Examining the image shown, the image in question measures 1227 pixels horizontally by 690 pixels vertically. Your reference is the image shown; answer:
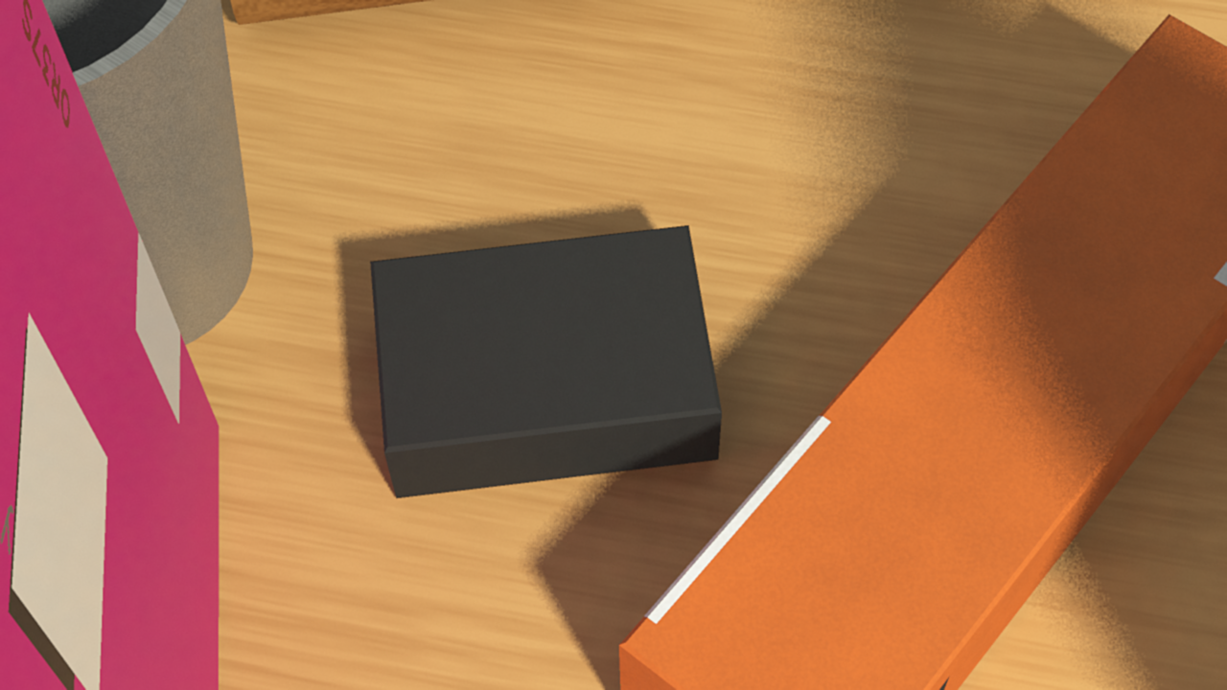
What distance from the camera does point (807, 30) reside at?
0.433m

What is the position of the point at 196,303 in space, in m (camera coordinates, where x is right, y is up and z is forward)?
(-0.083, 0.008, 0.383)

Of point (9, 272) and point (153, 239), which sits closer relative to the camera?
point (9, 272)

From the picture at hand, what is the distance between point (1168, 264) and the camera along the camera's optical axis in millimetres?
355

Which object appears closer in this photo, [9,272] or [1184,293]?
[9,272]

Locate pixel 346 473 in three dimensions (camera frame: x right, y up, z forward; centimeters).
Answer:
(-5.3, -2.5, 37.8)

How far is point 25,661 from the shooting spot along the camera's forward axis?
0.231 metres

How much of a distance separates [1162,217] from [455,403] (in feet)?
0.452

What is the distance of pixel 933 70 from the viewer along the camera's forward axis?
426mm

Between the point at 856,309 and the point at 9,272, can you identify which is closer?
the point at 9,272

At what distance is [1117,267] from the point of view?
355mm

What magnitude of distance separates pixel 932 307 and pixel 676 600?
7.5 cm

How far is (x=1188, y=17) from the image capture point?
0.433 m

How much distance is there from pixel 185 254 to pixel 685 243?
0.318 feet

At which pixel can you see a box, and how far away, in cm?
[544, 361], 36.6 cm

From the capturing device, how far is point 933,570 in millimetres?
325

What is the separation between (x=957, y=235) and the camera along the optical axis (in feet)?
1.327

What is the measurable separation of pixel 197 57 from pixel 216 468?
0.288 ft
